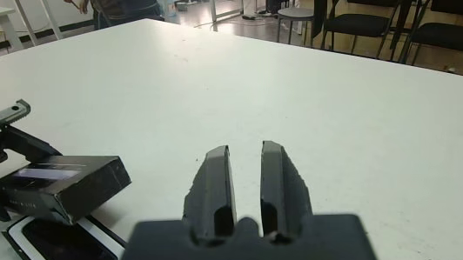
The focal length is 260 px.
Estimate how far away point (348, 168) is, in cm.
27.6
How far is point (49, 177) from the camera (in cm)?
19.4
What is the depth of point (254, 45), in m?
0.640
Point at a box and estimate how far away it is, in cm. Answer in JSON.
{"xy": [61, 189], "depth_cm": 17.3}
